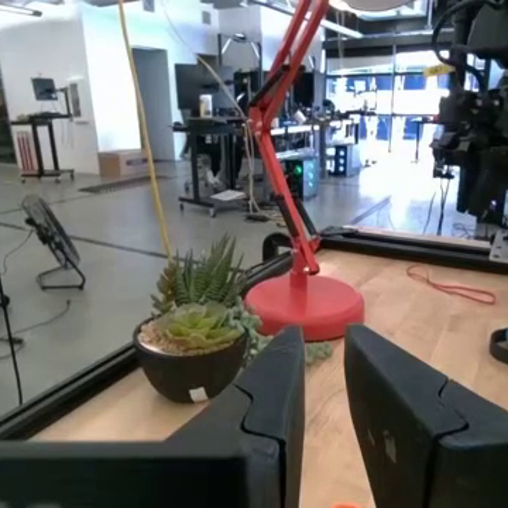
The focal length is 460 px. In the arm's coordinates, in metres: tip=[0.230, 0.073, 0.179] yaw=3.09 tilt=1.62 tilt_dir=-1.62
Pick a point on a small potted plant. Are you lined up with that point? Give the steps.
Small potted plant: at (192, 336)
Where the gripper would land if lowered straight down: below the image
Error right in the image ≈ -0.081 m
Error up in the image ≈ 0.235 m
Image right, in the arm's axes = (cos(yaw), sin(yaw)) = (cos(3.09), sin(3.09)) = (-0.999, 0.052)
Image up, in the arm's axes = (-sin(yaw), cos(yaw)) = (-0.052, -0.999)
Move = error right × image right + error up × image up = -0.081 × (-0.999, 0.052) + 0.235 × (-0.052, -0.999) = (0.069, -0.239) m
New position = tip + move = (0.230, 0.073) + (0.069, -0.239) = (0.299, -0.166) m
Distance to move = √(0.069² + (-0.239)²) = 0.249 m
Lined up (within 0.02 m)? 0.249 ≥ 0.02, so no
